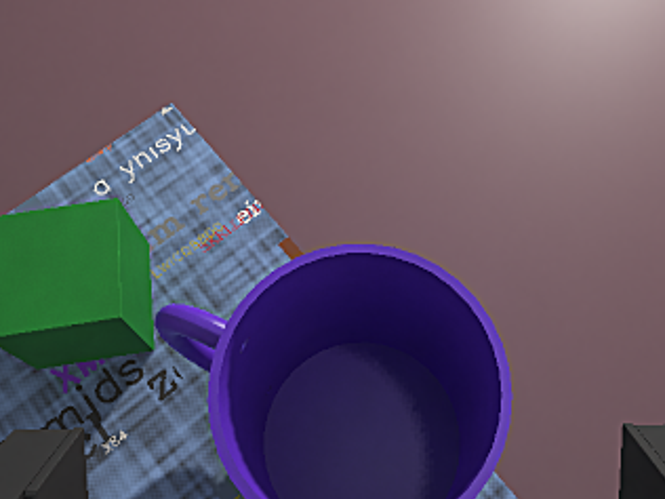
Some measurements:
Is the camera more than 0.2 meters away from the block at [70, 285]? yes
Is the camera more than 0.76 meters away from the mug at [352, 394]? no
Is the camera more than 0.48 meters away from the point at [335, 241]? no
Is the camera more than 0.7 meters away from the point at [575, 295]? no
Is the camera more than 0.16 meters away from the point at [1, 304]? yes
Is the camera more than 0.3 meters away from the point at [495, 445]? no
